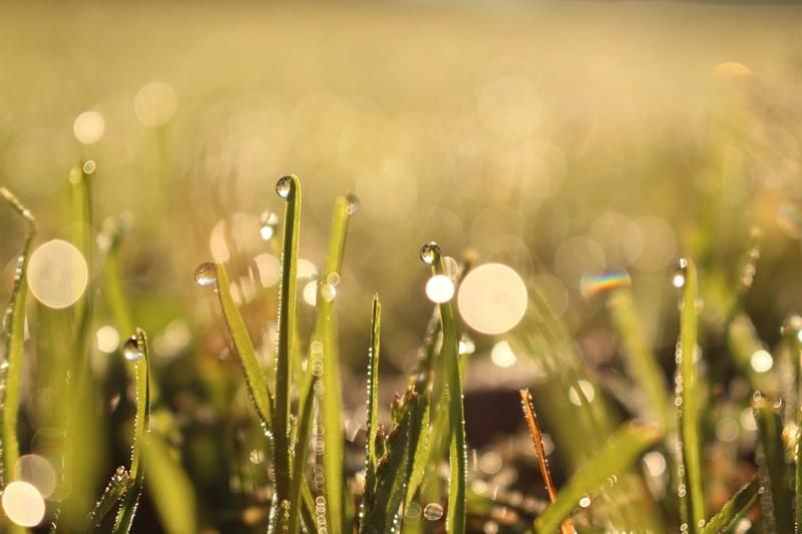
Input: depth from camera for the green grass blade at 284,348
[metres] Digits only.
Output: 0.165
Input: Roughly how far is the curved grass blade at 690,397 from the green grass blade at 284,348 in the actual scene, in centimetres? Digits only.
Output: 4.9
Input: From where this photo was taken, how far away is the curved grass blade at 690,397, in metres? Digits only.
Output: 0.171
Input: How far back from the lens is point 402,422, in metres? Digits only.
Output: 0.172
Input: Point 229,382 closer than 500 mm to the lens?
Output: yes
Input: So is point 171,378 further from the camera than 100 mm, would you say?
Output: yes
